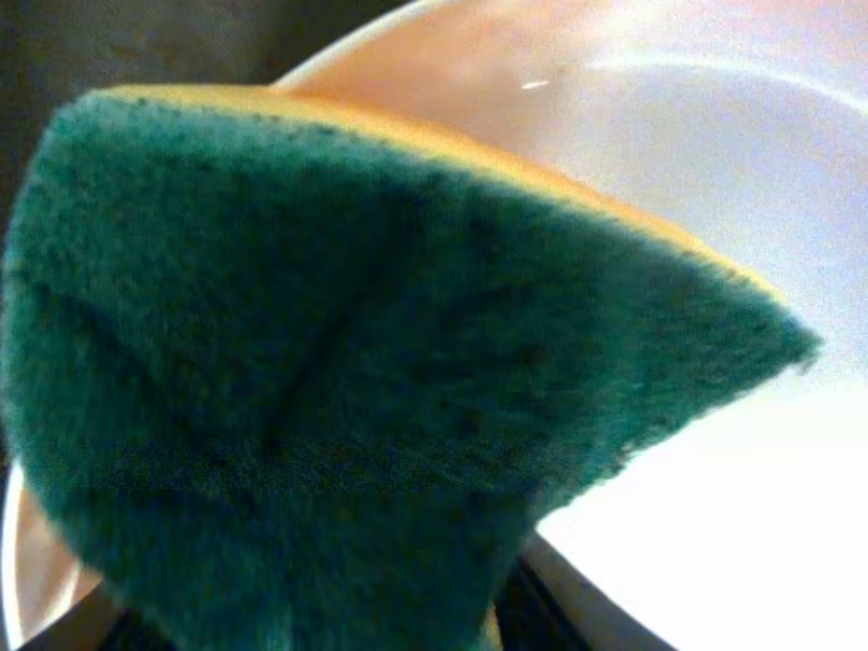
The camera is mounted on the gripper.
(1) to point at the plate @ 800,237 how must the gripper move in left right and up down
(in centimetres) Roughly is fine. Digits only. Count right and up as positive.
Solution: 8, 4
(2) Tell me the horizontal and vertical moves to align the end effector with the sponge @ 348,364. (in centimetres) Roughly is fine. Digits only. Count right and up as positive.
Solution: 0, 4
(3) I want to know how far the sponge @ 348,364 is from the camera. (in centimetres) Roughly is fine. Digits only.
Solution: 7
